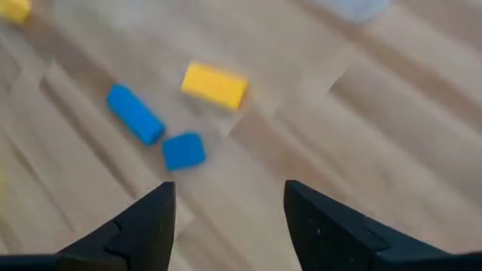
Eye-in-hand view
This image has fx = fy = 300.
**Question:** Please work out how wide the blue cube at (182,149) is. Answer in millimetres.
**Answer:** 41 millimetres

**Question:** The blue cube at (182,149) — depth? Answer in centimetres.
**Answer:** 29.0 centimetres

